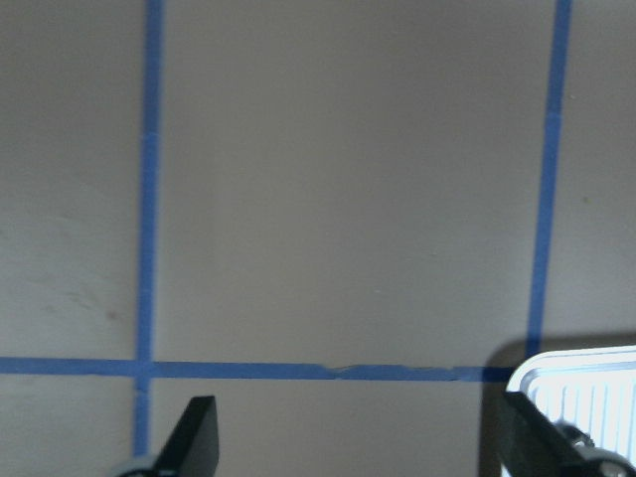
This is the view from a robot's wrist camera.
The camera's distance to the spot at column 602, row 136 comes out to 0.279 metres.
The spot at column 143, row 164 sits 0.257 metres from the camera.
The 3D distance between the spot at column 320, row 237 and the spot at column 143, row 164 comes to 0.107 metres.
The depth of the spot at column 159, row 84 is 0.254 metres.
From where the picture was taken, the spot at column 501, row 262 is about 0.281 metres away.
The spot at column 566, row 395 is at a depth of 0.288 metres.
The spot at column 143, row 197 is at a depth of 0.259 metres.
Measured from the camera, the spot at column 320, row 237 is 0.269 metres away.
